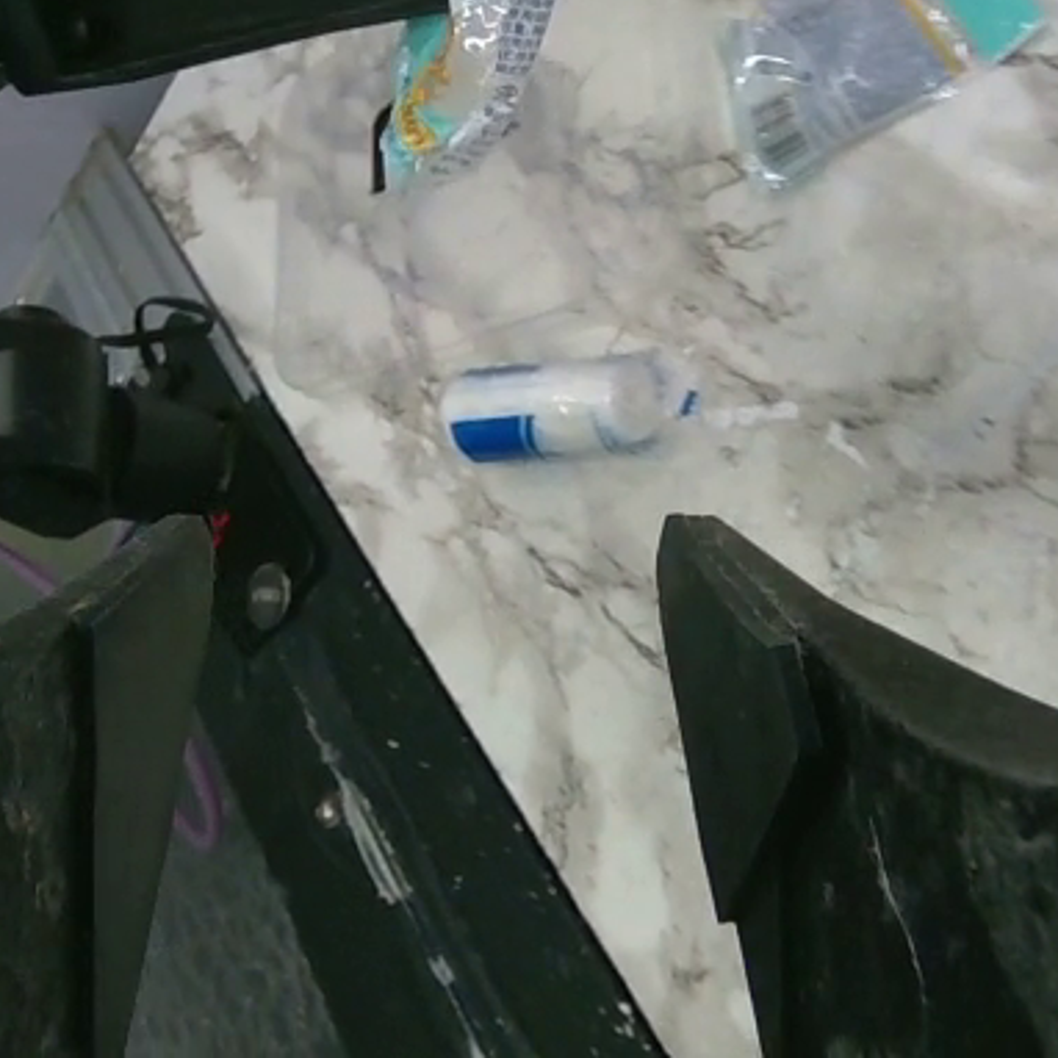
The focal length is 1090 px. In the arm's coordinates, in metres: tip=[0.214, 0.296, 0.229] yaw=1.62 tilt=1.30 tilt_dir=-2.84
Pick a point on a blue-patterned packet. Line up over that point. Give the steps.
Blue-patterned packet: at (901, 4)
Where the gripper would land: (963, 644)
Gap right in the image: about 0.017 m, ignoring height (the point only appears left of the landing spot because of the viewpoint)
Gap up in the image: about 0.193 m
Image right, in the arm's axes = (cos(yaw), sin(yaw)) = (cos(1.62), sin(1.62)) = (-0.049, 0.999)
Image up, in the arm's axes = (-sin(yaw), cos(yaw)) = (-0.999, -0.049)
Move = gap right * image right + gap up * image up = 0.017 * (-0.049, 0.999) + 0.193 * (-0.999, -0.049) = (-0.194, 0.008) m
Target = tip + move = (0.214, 0.296) + (-0.194, 0.008) = (0.020, 0.304) m
Length of the move = sqrt((-0.194)^2 + 0.008^2) = 0.194 m
Lined up already (within 0.02 m)? 0.194 >= 0.02, so no
